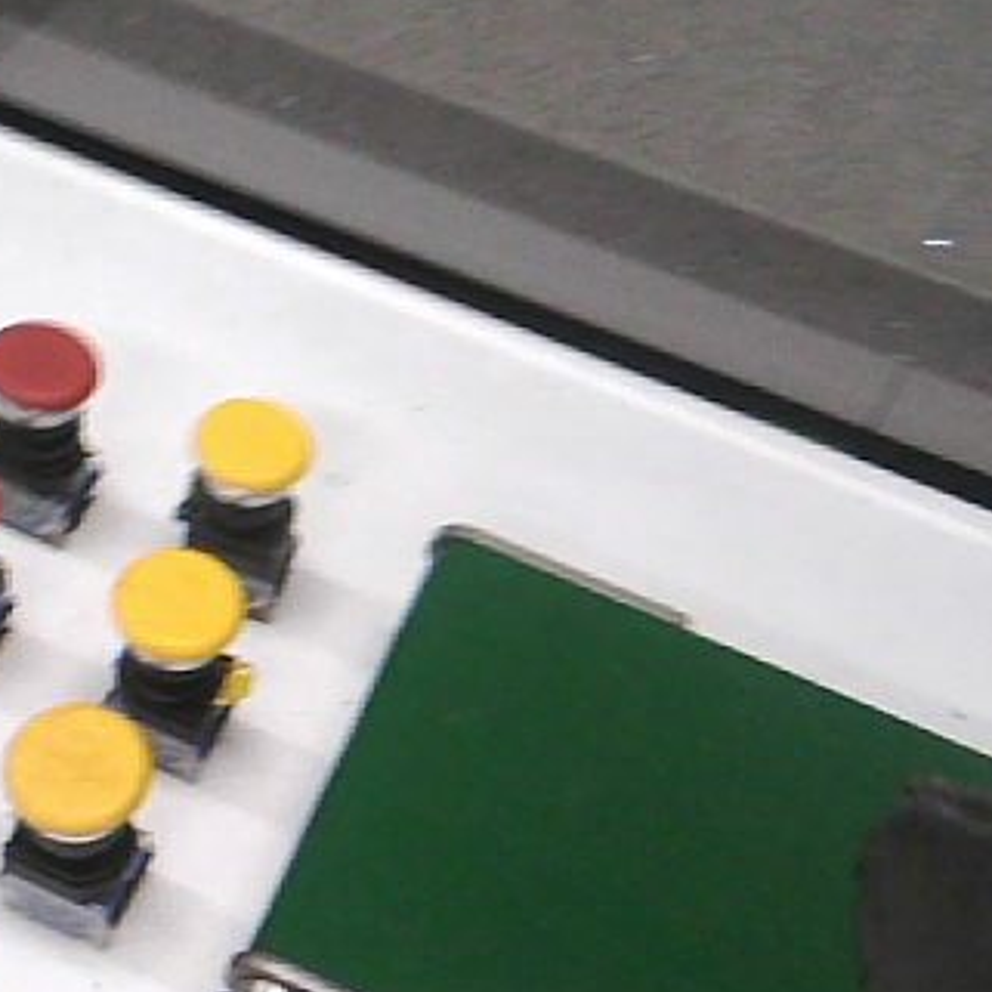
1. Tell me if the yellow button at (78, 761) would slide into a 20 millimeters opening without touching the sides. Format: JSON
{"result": false}
